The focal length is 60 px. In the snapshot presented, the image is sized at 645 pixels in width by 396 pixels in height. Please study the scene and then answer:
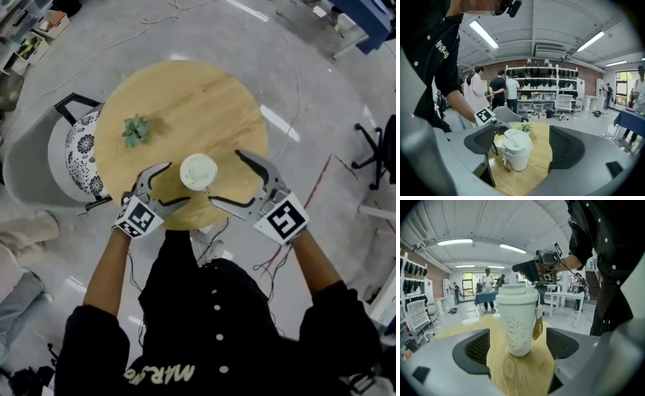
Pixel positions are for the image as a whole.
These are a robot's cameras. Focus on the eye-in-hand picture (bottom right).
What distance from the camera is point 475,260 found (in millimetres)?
2830

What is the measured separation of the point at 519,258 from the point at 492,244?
7.327 feet

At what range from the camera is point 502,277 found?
2.860m

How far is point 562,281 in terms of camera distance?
264.5 cm

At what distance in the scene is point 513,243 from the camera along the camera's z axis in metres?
2.163

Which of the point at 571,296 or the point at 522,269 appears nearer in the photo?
the point at 522,269

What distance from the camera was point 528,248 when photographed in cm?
260.0

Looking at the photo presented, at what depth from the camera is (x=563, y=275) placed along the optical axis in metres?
2.537

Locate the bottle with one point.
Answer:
(518, 327)

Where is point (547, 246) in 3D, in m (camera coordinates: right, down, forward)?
(1.198, -2.510, 2.335)

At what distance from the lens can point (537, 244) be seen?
227.6 centimetres

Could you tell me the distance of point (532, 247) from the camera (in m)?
2.533

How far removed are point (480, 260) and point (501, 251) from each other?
5.163 ft

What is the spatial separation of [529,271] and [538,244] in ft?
10.514

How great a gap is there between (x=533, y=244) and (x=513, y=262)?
8.131 ft

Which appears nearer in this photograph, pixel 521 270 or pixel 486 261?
pixel 521 270

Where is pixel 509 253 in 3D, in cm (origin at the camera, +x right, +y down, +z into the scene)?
(-73.6, -256.5, 301.0)
